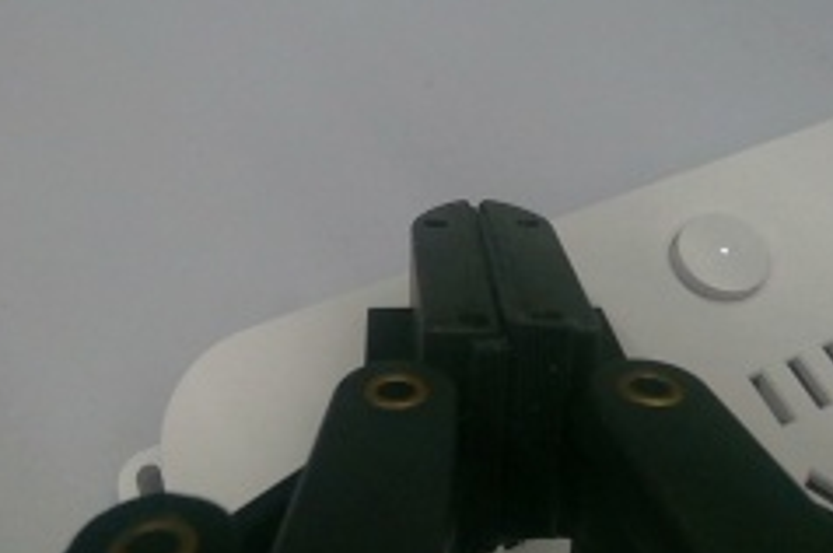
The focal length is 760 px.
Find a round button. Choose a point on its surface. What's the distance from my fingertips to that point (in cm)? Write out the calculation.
Where the fingertips would meet: pixel (450, 264), depth ≈ 11.2 cm
Round button: pixel (719, 250), depth ≈ 11.8 cm
Forward = object depth − fingertip depth = 11.8 − 11.2 = 0.6 cm
Right of the fingertips ≈ 4.2 cm
Down from the fingertips ≈ -0.2 cm
Distance = √(forward² + right² + down²) = √(0.6² + 4.2² + (-0.2)²) = 4.2 cm
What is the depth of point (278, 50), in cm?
19.2
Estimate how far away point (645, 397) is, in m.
0.070
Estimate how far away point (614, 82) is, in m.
0.184
